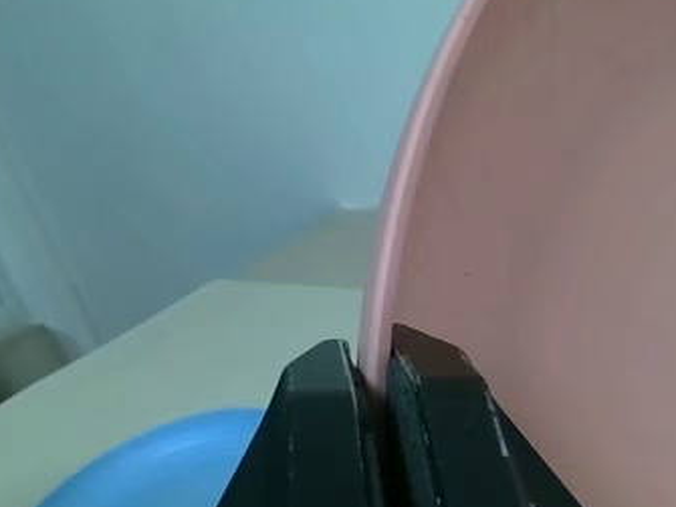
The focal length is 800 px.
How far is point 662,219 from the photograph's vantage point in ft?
0.428

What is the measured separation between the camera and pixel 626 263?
0.126 m

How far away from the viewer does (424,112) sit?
3.39 inches

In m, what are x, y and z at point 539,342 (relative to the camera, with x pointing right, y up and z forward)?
(0.029, -0.013, 0.117)

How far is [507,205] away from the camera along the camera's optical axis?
114 millimetres

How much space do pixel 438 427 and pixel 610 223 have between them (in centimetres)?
6.7

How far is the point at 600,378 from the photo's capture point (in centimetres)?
12.2

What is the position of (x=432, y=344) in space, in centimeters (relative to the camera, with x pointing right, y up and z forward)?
(1.0, -1.0, 8.3)

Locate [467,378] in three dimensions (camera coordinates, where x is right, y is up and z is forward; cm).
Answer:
(1.2, -1.2, 7.6)

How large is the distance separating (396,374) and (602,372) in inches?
2.14

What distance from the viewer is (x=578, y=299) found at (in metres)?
0.122

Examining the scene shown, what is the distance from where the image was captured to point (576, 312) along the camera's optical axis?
0.121 metres

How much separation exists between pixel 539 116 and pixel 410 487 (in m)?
0.065

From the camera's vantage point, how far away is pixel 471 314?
0.109 meters

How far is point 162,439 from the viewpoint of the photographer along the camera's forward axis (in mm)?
532
